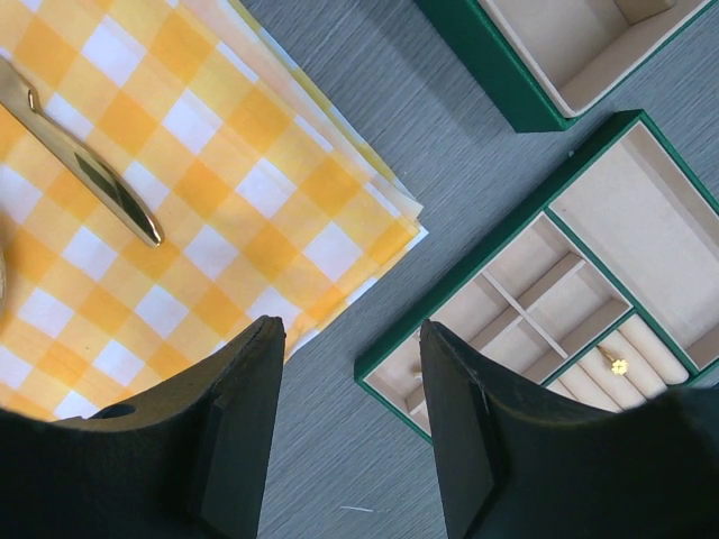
The point at [427, 219] has a depth from the camera of 10.3 inches.
Looking through the camera, the point at [273, 463] is about 12.2 inches away.
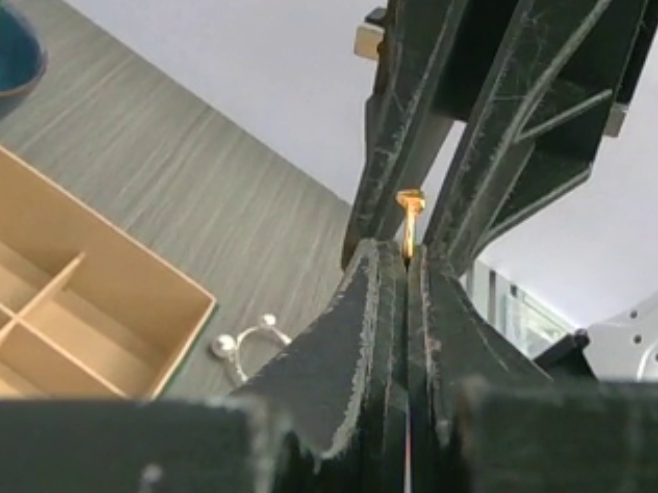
The point at [511, 206] has a depth from the camera of 7.4 inches.
Looking through the camera, the point at [263, 1] is about 29.7 inches away.
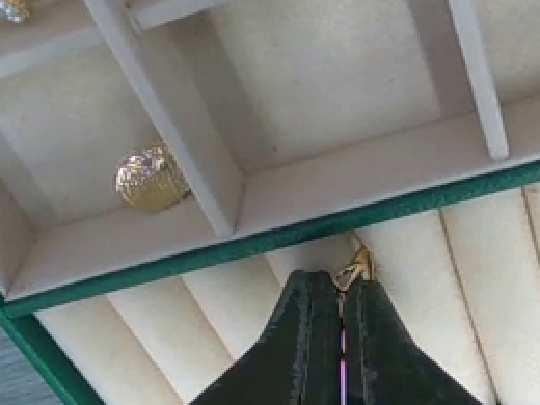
The point at [239, 314] has a depth from the camera of 6.5 inches.
Looking through the camera, the point at [217, 92] is about 5.9 inches away.
